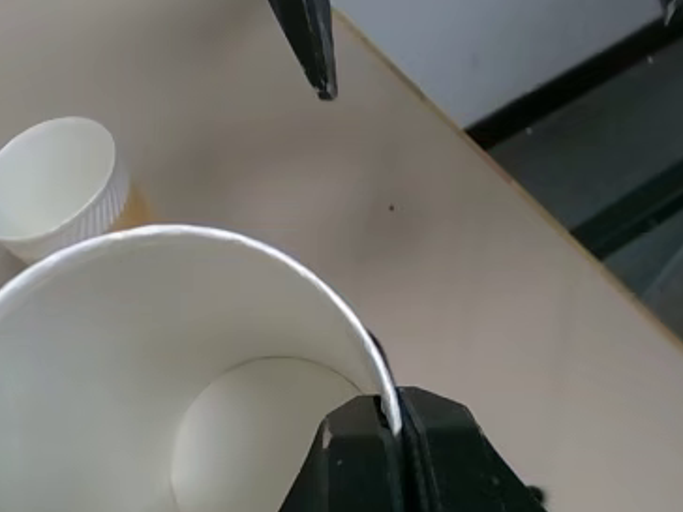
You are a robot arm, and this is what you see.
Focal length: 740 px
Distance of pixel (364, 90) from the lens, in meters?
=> 0.421 meters
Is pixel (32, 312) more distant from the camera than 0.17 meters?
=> no
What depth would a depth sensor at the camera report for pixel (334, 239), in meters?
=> 0.370 meters
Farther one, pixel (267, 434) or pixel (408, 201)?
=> pixel (408, 201)
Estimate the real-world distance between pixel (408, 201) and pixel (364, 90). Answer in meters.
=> 0.080 meters
